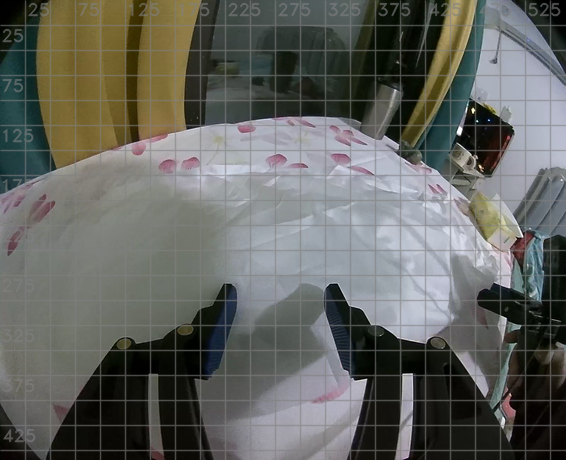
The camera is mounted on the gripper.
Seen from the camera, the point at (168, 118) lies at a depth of 11.6 in.
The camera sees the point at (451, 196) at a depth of 14.4 in.
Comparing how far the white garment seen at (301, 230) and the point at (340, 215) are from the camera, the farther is the point at (340, 215).
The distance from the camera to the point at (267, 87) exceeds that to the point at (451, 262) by 17.5 in.
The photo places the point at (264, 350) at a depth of 4.3 in.
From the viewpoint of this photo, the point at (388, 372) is 2.1 in away.
